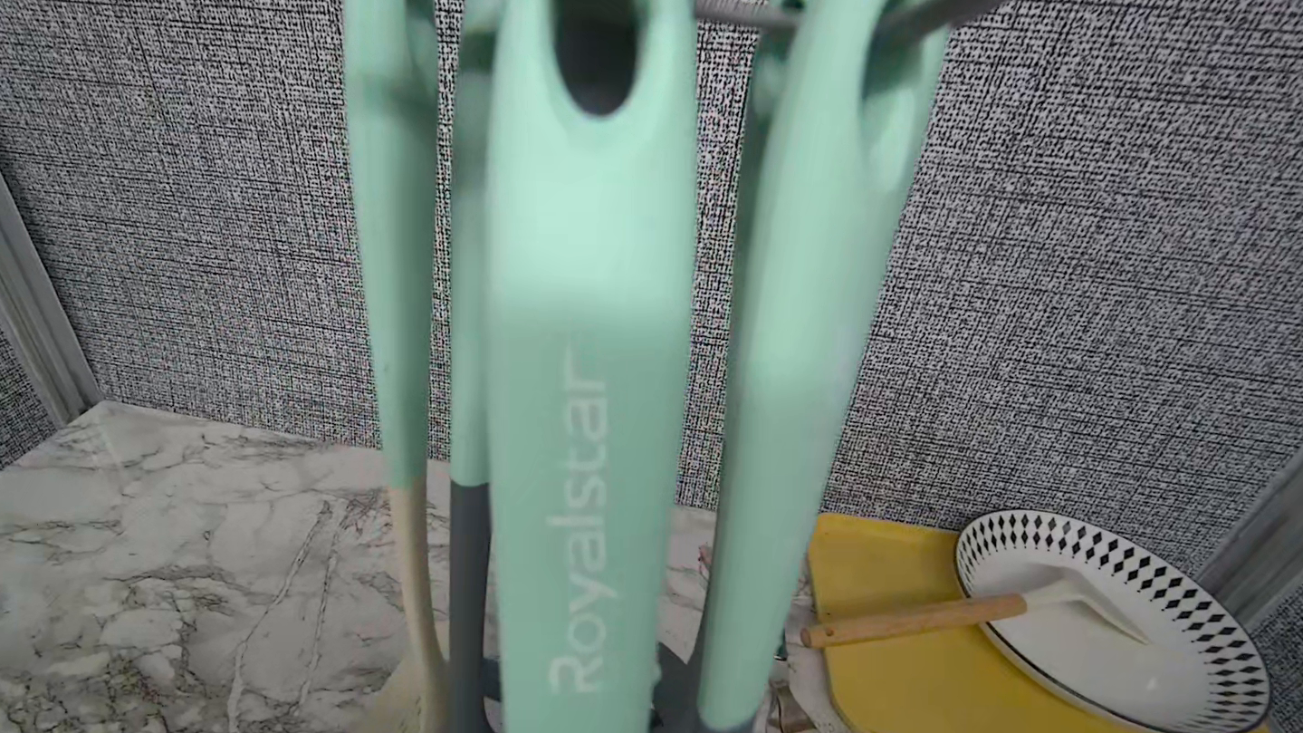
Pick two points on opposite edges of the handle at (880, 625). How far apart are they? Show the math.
Actual size ≈ 17.1 cm
Edge pixels: (802, 637), (1025, 603)
Apparent size = √((1025 − 802)² + (637 − 603)²) = 226 px
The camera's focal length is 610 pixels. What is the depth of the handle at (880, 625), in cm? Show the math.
Distance from the camera = focal length × actual size ÷ apparent size = 610 × 17.1 ÷ 226 = 46.2 cm
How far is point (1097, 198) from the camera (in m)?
0.423
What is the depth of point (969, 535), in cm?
53.0
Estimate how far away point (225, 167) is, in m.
0.565
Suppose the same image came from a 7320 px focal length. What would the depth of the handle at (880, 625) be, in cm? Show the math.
Distance from the camera = focal length × actual size ÷ apparent size = 7320 × 17.1 ÷ 226 = 553.9 cm
